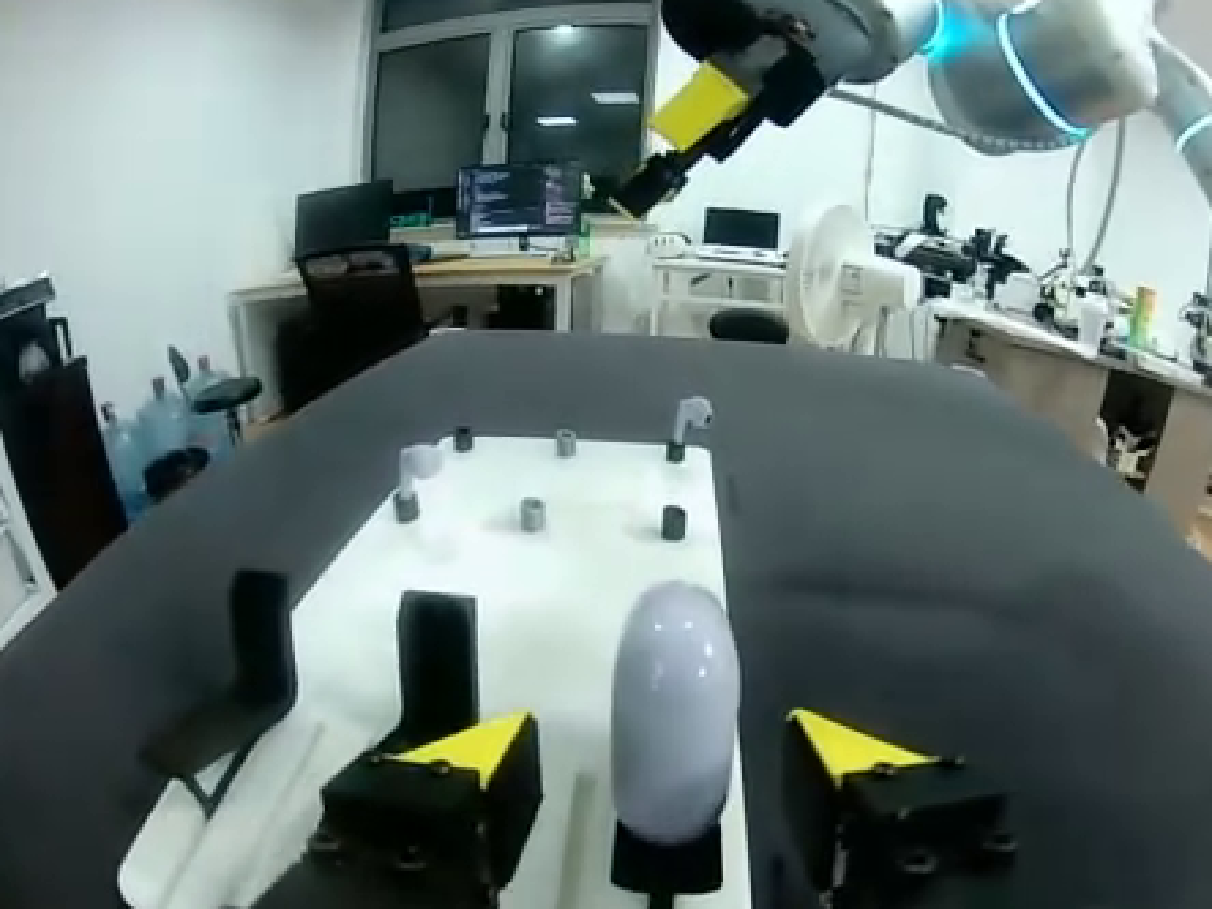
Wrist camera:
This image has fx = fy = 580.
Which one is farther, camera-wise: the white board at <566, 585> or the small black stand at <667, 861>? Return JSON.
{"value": "white board"}
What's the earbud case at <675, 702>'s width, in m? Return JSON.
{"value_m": 0.022}
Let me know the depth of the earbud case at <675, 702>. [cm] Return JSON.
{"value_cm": 9.2}
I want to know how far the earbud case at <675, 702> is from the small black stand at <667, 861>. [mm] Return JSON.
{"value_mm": 33}
